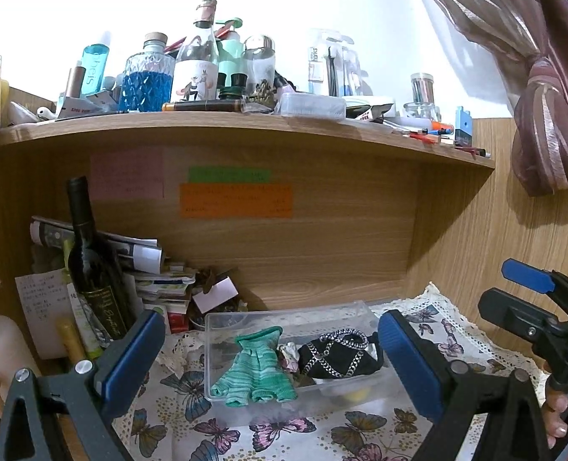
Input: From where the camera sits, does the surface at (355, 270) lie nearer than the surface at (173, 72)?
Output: nope
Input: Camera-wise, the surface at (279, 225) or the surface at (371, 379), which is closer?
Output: surface at (371, 379)
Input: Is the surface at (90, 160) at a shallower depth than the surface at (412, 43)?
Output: yep
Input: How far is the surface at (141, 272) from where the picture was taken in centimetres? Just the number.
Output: 34.3
